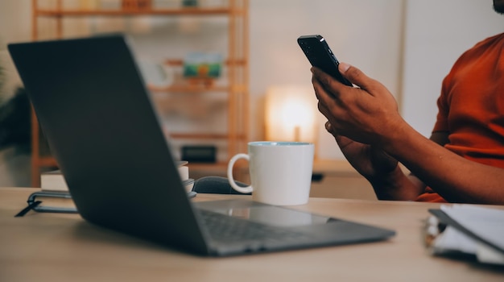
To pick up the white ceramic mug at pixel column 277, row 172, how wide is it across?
4.5 in

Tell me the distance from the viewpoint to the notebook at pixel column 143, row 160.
33.0 in

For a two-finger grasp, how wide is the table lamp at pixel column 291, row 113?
7.5 in

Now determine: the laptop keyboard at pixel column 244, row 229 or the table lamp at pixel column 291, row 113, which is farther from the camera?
The table lamp

